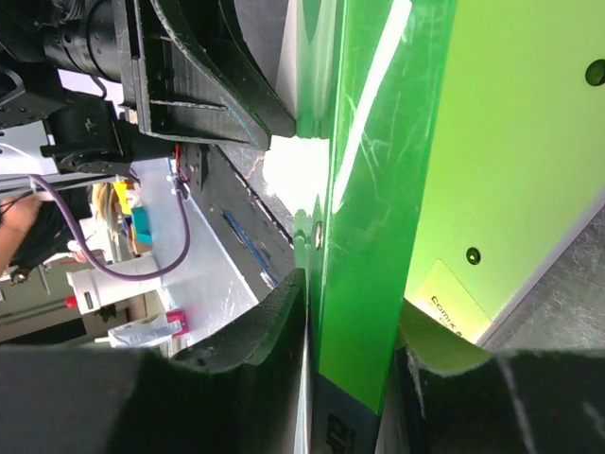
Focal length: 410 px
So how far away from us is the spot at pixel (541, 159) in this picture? 0.143 m
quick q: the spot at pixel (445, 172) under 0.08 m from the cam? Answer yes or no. no
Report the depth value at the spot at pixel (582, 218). 0.134 m
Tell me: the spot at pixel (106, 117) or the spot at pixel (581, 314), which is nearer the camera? the spot at pixel (581, 314)
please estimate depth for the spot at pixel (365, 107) 0.069 m
